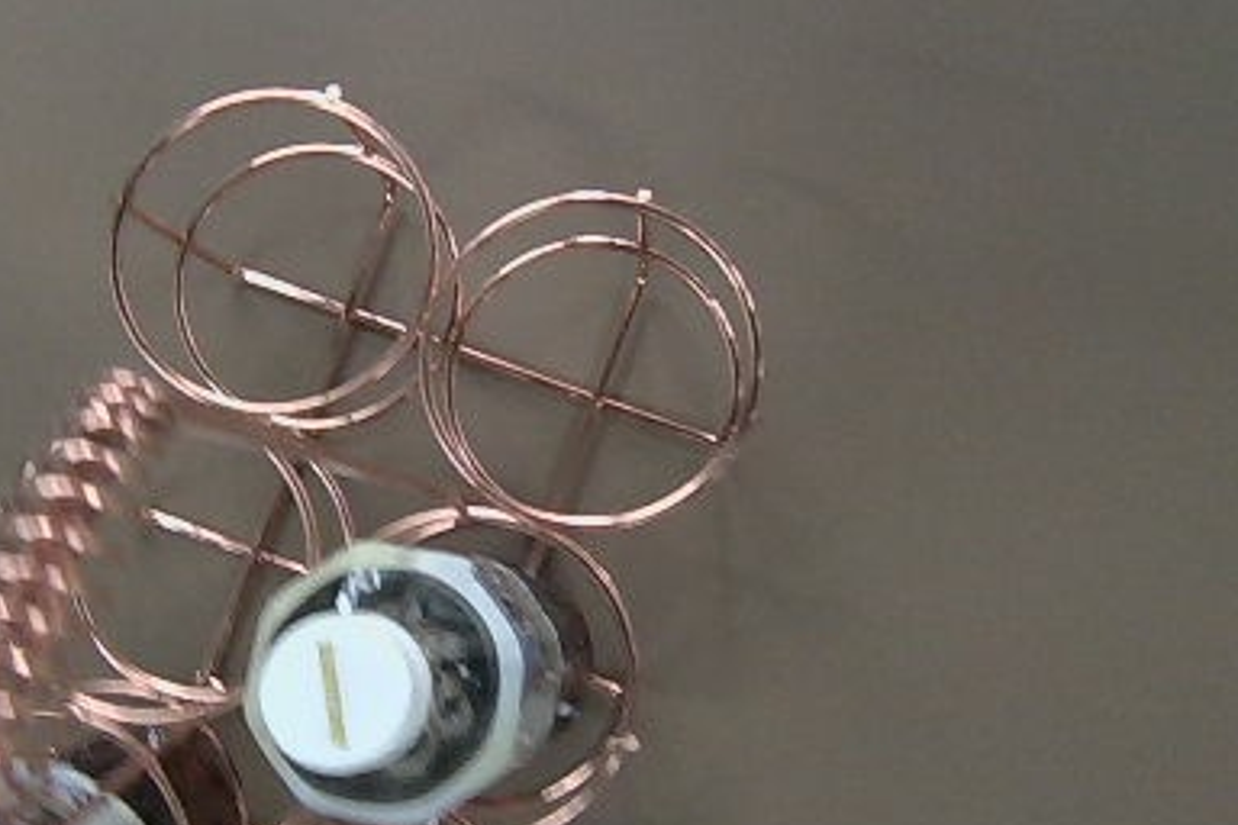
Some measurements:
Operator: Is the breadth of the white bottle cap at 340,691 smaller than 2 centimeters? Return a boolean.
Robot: False
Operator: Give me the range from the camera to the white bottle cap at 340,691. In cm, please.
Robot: 32
